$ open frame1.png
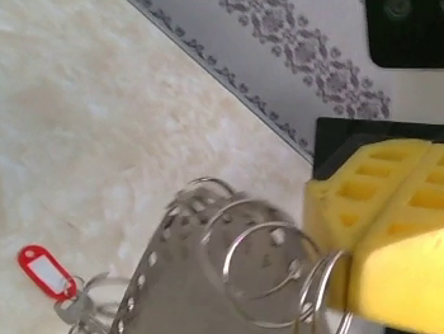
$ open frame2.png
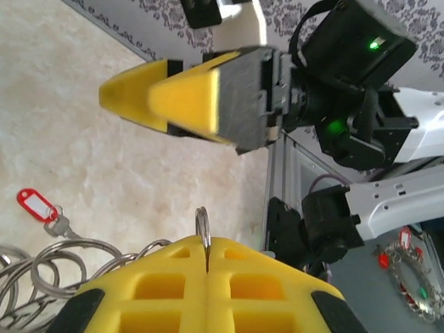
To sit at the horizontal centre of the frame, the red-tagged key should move right.
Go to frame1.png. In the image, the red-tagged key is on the left.
